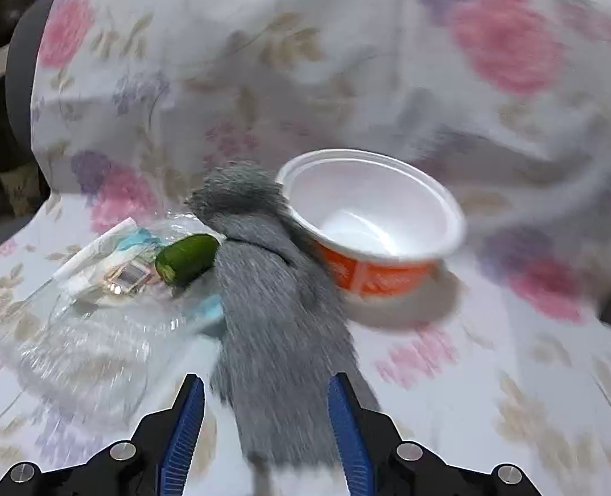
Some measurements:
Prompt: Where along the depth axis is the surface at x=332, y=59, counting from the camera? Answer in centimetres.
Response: About 27.5 centimetres

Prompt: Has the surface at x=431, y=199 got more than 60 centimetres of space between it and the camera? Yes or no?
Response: No

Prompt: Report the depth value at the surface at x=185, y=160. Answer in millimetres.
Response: About 345 millimetres

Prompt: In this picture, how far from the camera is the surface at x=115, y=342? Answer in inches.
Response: About 8.5 inches

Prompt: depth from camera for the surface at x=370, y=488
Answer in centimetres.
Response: About 6.4 centimetres

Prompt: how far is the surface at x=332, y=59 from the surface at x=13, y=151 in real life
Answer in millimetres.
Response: About 1473 millimetres

